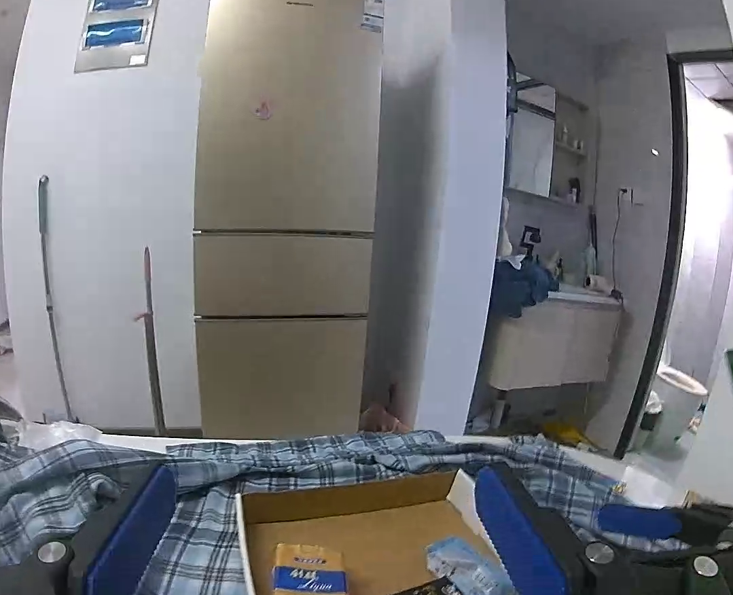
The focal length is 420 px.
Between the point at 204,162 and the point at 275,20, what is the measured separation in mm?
488

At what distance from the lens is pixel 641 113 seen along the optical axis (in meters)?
1.71

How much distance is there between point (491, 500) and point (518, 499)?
12 mm

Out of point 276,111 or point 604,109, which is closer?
point 276,111

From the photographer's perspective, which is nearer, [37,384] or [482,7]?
[482,7]

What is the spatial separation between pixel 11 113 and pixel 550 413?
3.24 m

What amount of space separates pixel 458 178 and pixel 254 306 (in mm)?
793

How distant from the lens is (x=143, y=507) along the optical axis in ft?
0.26

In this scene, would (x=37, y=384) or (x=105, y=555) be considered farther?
(x=37, y=384)

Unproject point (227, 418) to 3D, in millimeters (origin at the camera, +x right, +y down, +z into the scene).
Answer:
(-436, 378, 1227)

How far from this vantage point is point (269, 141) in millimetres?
1098

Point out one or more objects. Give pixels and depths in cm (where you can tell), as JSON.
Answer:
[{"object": "light blue tissue pack", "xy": [462, 568], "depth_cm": 29.5}, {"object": "fridge", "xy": [286, 198], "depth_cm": 114.8}, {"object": "shallow cardboard box", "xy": [252, 562]}]

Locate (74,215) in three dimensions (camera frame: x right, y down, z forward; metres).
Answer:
(-1.157, -0.372, 1.365)

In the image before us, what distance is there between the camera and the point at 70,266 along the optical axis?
139.6 cm

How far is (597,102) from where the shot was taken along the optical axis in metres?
1.97

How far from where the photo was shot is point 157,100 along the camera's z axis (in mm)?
1386

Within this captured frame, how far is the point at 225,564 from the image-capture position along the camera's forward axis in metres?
0.30

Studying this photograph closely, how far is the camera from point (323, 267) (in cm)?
122.2
